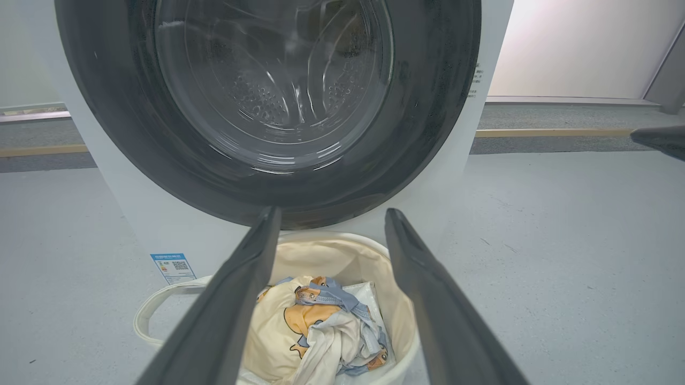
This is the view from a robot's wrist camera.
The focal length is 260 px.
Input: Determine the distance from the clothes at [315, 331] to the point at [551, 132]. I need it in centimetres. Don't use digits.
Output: One hundred thirty-three centimetres.
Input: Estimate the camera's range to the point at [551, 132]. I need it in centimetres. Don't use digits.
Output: One hundred sixteen centimetres.
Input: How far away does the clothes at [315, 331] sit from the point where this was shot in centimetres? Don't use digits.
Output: Thirty-eight centimetres.
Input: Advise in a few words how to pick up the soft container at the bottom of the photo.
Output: Lift it by its handle
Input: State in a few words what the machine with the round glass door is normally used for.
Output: Washing laundry
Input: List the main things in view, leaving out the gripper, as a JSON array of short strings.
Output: ["washing machine", "laundry basket", "clothes", "sticker with a QR code", "floor"]
